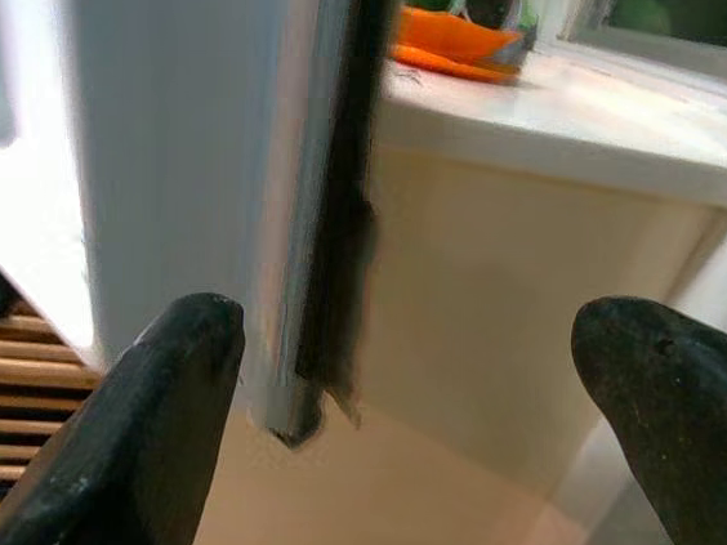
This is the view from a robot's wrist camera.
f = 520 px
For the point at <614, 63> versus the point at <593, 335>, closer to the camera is the point at <593, 335>.
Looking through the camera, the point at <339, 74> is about 0.15 metres away.
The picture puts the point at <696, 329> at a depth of 0.08 metres.
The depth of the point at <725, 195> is 0.47 metres.
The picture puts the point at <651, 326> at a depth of 0.08 metres.
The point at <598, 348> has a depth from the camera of 0.09 metres.
